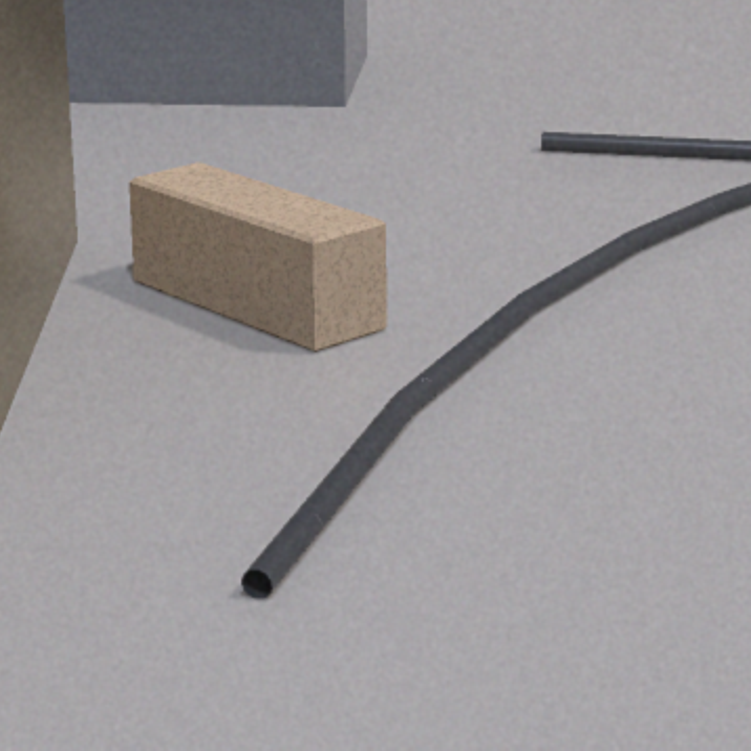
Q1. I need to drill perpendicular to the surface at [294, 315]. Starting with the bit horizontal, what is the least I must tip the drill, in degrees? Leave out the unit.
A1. 0

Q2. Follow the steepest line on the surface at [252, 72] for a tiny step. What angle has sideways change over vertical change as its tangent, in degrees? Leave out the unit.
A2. 0

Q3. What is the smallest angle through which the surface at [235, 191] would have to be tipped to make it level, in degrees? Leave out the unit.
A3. 0

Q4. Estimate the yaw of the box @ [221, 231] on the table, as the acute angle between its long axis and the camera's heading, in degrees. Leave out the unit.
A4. 42

